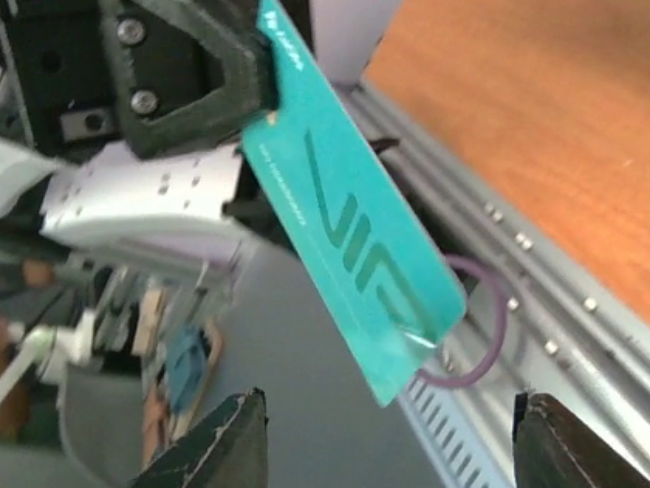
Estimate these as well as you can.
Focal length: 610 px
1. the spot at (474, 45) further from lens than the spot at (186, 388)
Nope
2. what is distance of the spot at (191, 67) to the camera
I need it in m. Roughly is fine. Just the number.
0.19
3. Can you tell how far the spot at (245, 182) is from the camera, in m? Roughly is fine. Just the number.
0.43
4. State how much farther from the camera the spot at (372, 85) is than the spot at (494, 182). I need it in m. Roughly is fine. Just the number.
0.21
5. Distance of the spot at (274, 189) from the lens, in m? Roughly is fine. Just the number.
0.16
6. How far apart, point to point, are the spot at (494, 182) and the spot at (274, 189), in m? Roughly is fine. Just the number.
0.31
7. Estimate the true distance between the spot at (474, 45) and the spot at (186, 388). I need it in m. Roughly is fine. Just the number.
0.53
